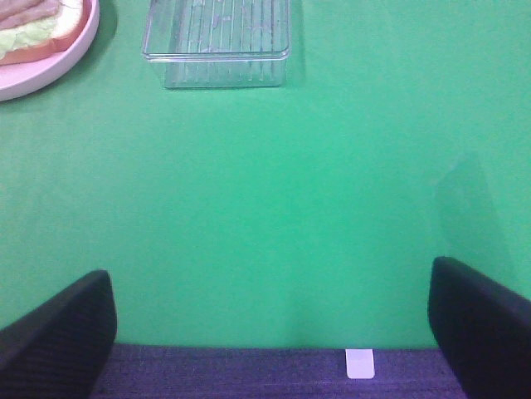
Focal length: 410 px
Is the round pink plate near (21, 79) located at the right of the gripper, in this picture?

No.

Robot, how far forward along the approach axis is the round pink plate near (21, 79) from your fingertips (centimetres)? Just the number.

29.8

